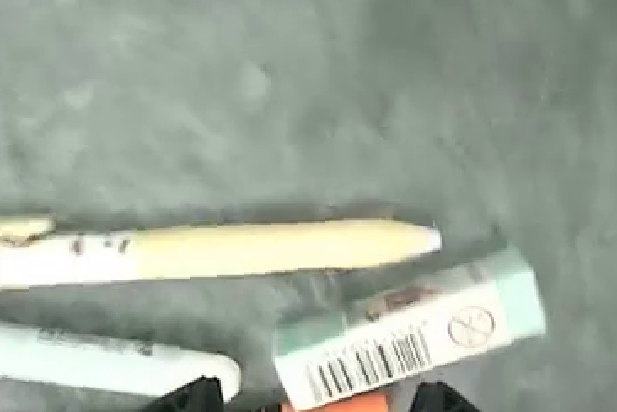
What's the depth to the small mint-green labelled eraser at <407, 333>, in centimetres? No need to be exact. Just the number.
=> 17
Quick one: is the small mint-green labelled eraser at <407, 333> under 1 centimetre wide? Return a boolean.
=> False
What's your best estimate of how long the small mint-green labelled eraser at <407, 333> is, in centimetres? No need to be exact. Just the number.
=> 6
